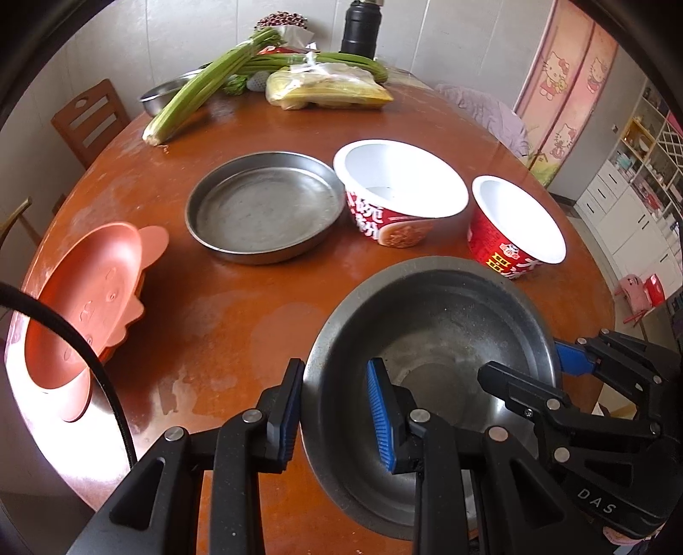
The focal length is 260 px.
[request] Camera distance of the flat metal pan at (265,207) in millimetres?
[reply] Around 217 mm
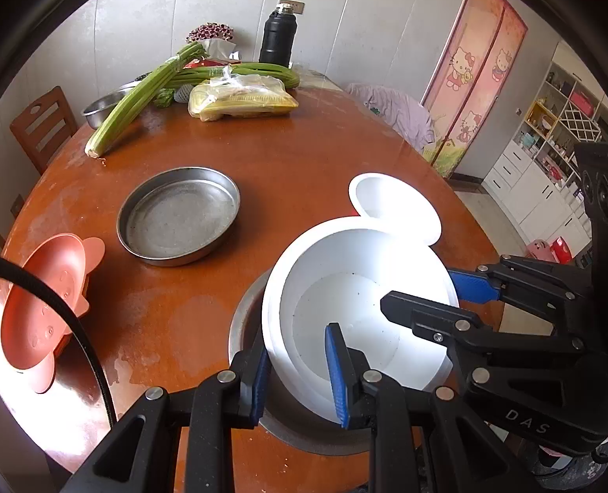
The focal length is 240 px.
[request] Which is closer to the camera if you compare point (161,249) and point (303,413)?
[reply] Point (303,413)
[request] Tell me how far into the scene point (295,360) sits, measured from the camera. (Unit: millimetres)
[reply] Around 97 mm
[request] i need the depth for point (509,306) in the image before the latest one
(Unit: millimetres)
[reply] Around 126 mm
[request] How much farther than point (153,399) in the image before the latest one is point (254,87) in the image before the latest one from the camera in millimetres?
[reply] Around 262 mm
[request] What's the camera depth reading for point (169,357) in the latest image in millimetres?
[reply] Around 151 mm
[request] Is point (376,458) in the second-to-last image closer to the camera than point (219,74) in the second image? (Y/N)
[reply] Y
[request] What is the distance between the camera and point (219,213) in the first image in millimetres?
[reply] Around 209 mm
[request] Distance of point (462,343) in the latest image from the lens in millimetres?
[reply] Around 76 mm
